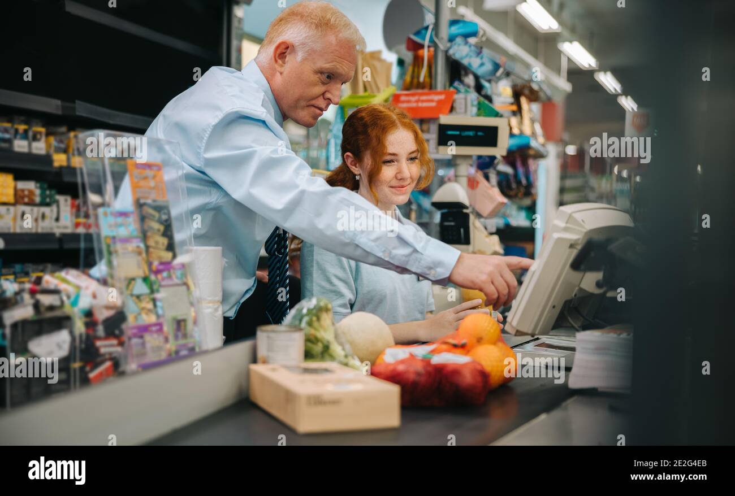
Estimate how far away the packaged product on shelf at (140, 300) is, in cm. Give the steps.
Endpoints: (143, 277), (143, 323)
Actual size ~ 8.6 cm
Size in the image = 323 - 277 = 46 px
Focal length ~ 630 px
Depth = focal length * actual size / size in the image = 630 * 8.6 / 46 = 117.8 cm
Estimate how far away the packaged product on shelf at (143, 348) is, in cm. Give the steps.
Endpoints: (141, 323), (141, 368)
Actual size ~ 8.3 cm
Size in the image = 368 - 323 = 45 px
Depth = focal length * actual size / size in the image = 630 * 8.3 / 45 = 116.2 cm
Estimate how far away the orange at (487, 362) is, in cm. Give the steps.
Endpoints: (479, 345), (504, 382)
Actual size ~ 10.5 cm
Size in the image = sqrt((504 - 479)**2 + (382 - 345)**2) = 45 px
Depth = focal length * actual size / size in the image = 630 * 10.5 / 45 = 147.0 cm
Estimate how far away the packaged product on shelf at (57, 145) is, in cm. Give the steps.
Endpoints: (57, 127), (57, 167)
Actual size ~ 21.7 cm
Size in the image = 167 - 127 = 40 px
Depth = focal length * actual size / size in the image = 630 * 21.7 / 40 = 341.8 cm
